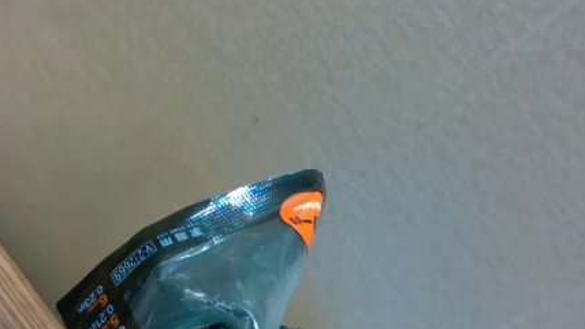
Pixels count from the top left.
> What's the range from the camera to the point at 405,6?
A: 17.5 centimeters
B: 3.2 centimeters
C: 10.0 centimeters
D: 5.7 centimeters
A
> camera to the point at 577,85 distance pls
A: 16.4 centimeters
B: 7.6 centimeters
A
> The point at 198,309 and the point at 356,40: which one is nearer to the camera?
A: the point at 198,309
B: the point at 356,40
A
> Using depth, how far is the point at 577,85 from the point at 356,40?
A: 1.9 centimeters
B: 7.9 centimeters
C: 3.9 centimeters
B
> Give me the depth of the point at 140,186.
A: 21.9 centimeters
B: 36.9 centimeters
A
